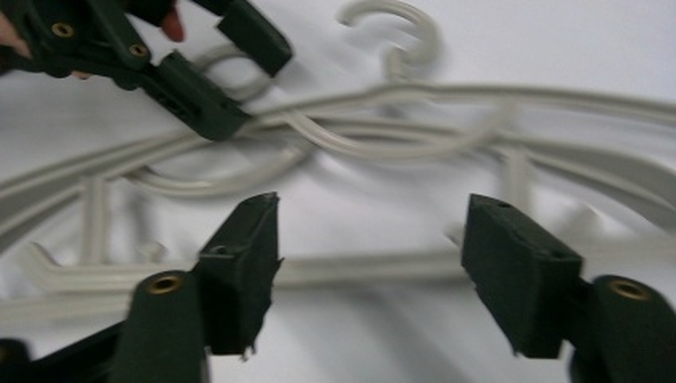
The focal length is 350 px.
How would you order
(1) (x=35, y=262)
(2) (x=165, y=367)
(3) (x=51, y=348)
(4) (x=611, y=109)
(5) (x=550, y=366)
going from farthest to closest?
(4) (x=611, y=109) > (1) (x=35, y=262) > (3) (x=51, y=348) > (5) (x=550, y=366) > (2) (x=165, y=367)

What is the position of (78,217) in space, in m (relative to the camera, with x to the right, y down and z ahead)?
(-0.140, 0.014, 0.186)

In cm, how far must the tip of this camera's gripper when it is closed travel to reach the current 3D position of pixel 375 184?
7.0

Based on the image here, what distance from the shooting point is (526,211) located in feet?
0.53

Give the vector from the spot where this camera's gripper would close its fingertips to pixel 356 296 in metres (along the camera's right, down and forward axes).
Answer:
(-0.001, 0.039, 0.039)

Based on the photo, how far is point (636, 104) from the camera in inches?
7.61

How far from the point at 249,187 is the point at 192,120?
44 mm

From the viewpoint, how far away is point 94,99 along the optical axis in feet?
0.78

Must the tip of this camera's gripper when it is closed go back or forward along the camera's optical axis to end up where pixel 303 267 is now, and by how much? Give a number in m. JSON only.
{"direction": "forward", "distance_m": 0.041}

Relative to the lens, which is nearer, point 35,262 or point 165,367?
point 165,367

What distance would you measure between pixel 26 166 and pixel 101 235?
8.3 cm

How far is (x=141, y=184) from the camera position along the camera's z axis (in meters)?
0.19

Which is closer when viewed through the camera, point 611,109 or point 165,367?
point 165,367

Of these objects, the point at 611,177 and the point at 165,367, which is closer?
the point at 165,367

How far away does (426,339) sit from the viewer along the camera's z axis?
13.9cm

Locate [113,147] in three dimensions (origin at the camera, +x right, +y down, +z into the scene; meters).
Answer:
(-0.127, -0.025, 0.196)

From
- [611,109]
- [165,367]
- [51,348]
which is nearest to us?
[165,367]

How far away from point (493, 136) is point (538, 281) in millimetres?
119

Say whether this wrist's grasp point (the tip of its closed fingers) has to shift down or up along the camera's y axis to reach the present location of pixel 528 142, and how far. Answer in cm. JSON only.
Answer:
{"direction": "up", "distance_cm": 3.0}

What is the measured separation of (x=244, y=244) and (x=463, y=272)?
0.350 feet

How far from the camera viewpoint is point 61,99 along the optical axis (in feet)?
0.79

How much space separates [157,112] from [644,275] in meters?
0.27

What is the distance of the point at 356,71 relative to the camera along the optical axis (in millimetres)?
230

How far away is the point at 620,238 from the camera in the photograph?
0.15m

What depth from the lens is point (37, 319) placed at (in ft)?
0.49

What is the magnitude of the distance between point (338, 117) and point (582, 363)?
15.9 centimetres

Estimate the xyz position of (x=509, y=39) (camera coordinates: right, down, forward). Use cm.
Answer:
(11.6, -10.3, 23.3)
